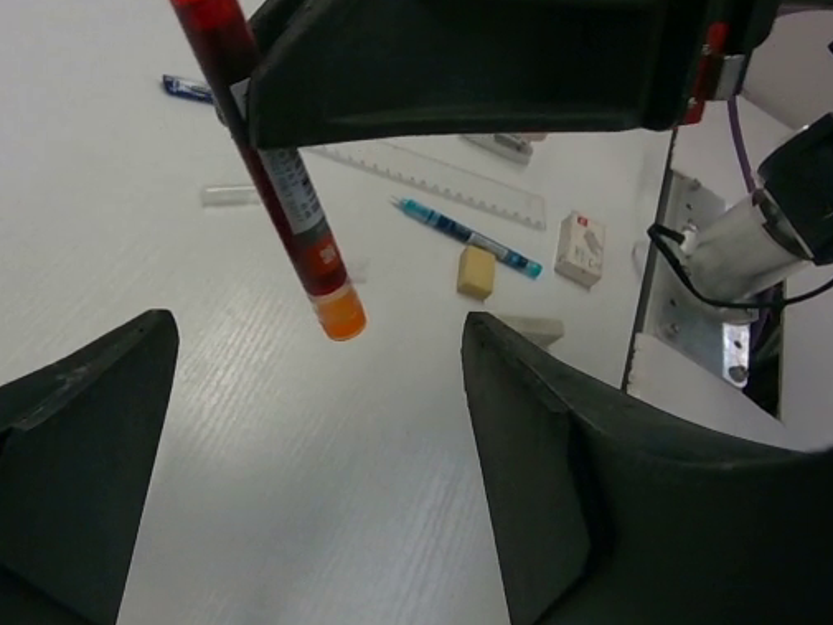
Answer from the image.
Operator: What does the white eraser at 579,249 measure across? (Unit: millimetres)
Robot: 36
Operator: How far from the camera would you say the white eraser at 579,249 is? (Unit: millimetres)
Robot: 483
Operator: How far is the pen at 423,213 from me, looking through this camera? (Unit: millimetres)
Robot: 460
